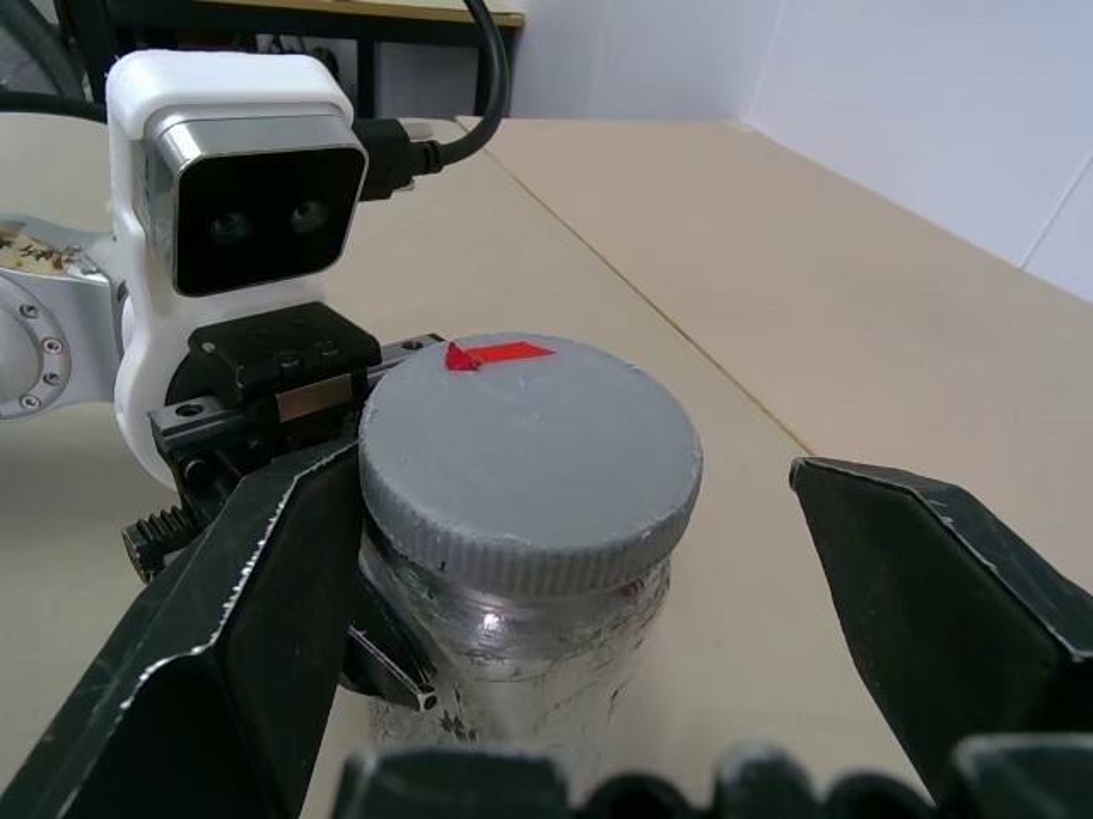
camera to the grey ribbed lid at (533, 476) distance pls 84 mm
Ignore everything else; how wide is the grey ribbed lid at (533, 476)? 43 mm
